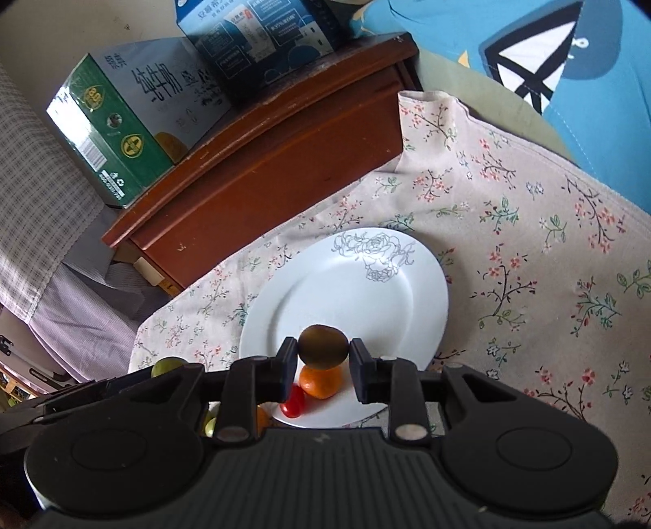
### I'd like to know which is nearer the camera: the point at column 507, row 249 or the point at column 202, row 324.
The point at column 507, row 249.

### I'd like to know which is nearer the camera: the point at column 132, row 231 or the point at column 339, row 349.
The point at column 339, row 349.

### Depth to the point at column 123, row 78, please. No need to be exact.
25 centimeters.

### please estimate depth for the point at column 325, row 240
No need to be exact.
33 centimeters.

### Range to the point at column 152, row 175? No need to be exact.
32 centimeters.

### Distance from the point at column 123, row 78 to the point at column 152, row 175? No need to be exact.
14 centimeters.

